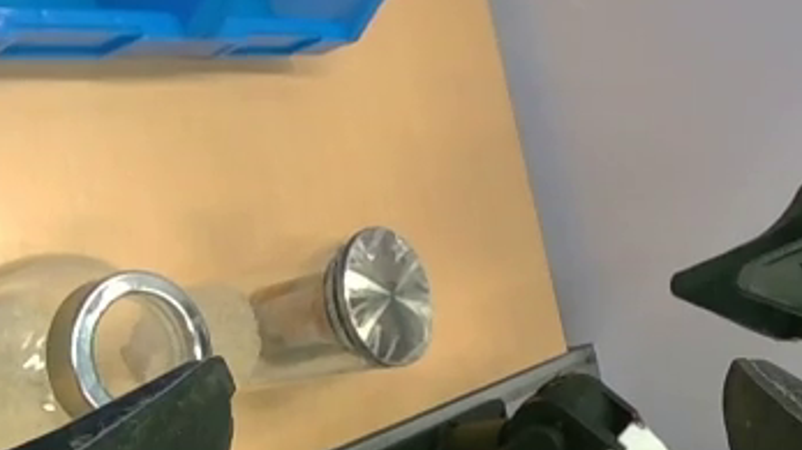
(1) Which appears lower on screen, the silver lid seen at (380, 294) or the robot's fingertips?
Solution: the robot's fingertips
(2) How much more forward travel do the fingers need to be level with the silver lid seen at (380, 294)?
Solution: 0.182 m
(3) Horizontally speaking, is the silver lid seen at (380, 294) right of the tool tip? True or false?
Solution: false
